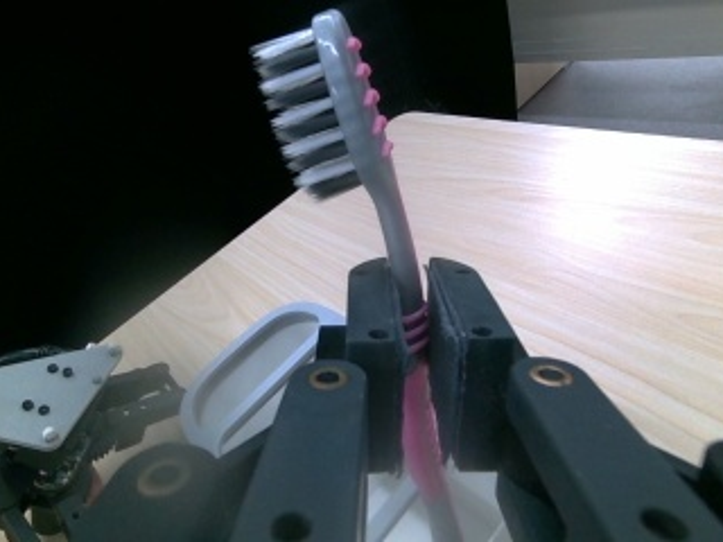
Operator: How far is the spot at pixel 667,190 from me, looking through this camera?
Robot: about 36 cm
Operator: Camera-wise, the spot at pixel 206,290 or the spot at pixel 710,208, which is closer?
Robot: the spot at pixel 710,208
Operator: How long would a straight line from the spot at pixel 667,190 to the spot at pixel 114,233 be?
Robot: about 89 cm
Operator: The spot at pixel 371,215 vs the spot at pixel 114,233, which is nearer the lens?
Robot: the spot at pixel 371,215
